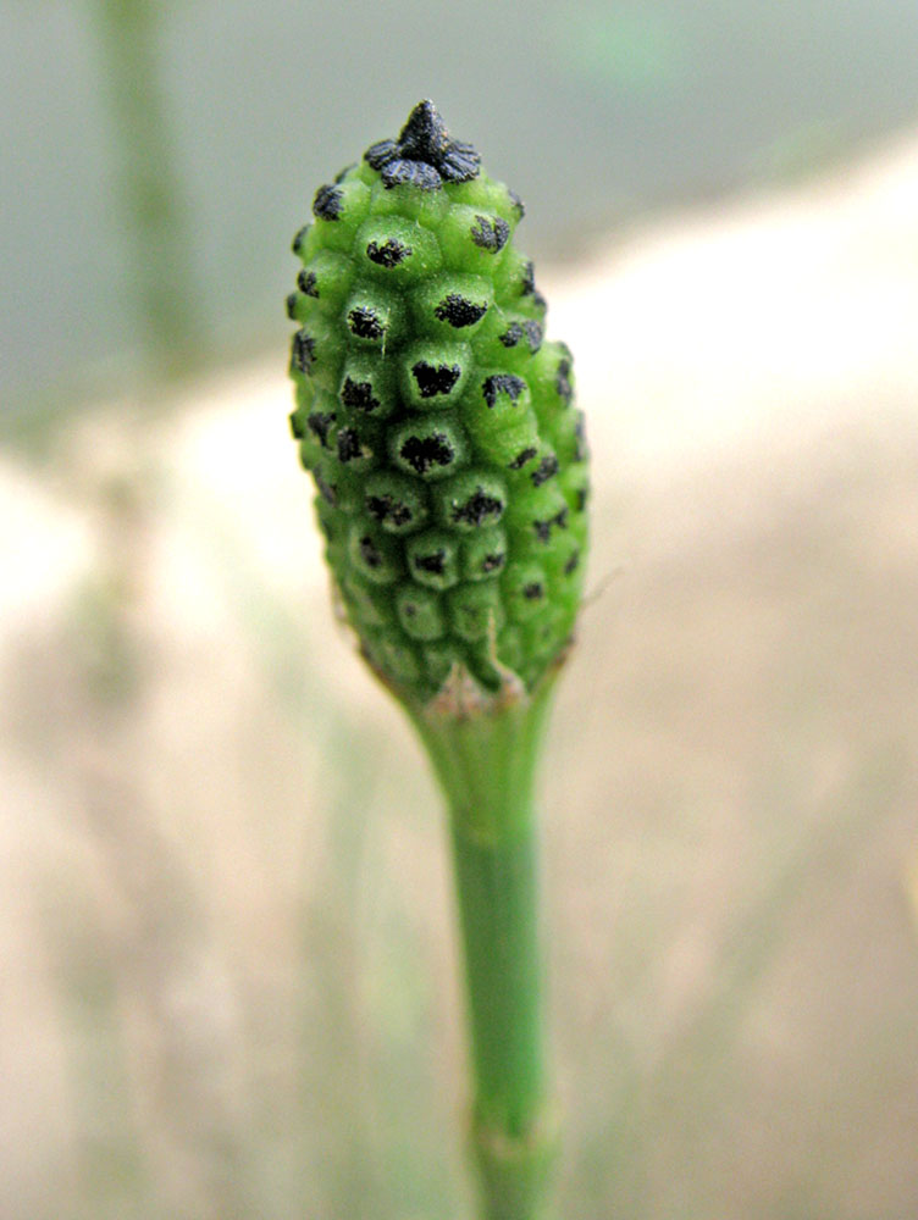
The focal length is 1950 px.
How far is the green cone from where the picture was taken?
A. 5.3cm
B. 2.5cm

A.

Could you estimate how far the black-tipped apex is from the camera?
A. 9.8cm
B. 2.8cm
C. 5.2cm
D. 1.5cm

C.

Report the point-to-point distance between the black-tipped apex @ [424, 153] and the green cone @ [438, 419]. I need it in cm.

0.7cm.

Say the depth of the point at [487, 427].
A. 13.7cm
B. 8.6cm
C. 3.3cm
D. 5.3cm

D.

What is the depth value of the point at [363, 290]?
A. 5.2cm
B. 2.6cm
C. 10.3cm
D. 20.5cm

A.

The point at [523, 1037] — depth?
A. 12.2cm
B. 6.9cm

B.

